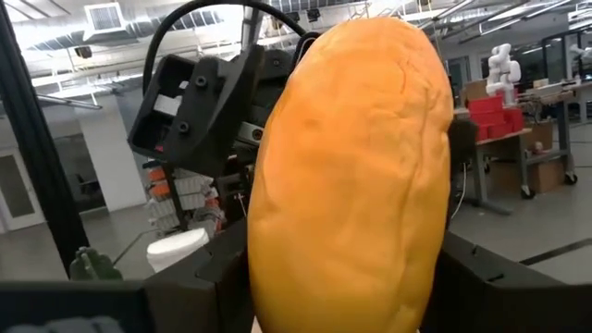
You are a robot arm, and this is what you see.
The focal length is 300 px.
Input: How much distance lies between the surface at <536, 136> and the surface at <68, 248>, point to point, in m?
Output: 3.84 metres
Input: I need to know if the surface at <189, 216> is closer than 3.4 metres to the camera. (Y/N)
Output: Y
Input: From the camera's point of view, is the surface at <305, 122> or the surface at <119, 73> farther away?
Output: The surface at <119, 73>
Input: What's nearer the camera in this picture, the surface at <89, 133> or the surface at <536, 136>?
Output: The surface at <536, 136>
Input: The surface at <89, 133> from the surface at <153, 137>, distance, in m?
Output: 5.99 metres
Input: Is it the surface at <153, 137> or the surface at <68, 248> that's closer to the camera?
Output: The surface at <153, 137>
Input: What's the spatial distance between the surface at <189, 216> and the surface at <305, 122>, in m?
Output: 2.74 metres
